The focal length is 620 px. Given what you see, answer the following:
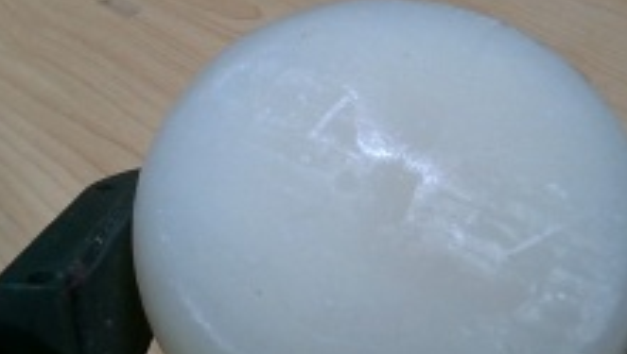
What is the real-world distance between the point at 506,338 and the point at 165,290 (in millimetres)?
39

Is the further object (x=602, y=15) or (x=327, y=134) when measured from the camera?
(x=602, y=15)

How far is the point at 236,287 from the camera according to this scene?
0.068 metres

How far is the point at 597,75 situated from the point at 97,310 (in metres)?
0.261

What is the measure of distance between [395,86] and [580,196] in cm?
2.5

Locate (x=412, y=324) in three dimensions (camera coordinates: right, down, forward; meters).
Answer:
(0.010, 0.016, 0.065)

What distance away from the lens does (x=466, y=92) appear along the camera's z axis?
0.074m

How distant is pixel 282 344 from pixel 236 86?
0.106ft

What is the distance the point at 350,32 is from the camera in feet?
0.261

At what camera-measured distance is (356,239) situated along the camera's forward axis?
0.067 m

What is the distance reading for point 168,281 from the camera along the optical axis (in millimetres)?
72

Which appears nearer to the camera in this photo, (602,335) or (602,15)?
(602,335)

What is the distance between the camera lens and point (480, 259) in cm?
6.7

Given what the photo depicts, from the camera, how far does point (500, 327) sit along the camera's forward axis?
65 mm

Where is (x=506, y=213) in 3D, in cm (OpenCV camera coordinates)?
(2.2, 0.4, 6.9)

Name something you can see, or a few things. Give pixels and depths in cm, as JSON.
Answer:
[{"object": "smooth white ball", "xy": [390, 242], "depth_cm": 6.7}]

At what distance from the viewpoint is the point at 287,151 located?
0.236ft
